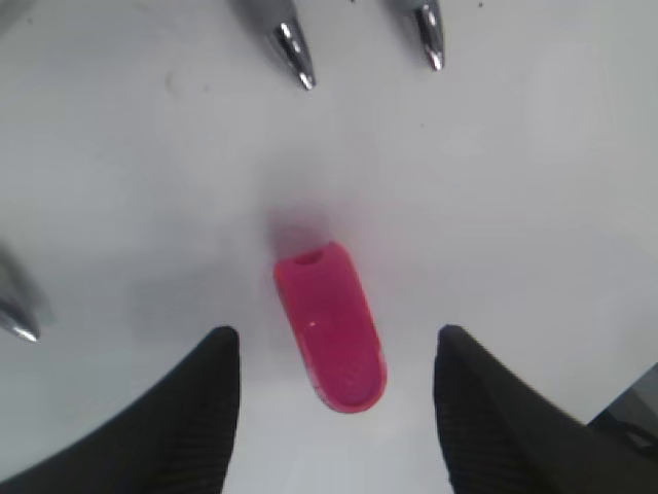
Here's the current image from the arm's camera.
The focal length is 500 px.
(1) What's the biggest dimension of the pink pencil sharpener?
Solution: My estimate is 42 mm.
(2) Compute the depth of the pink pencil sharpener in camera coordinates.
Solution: Close to 116 mm.
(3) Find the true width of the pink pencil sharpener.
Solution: Something like 19 mm.
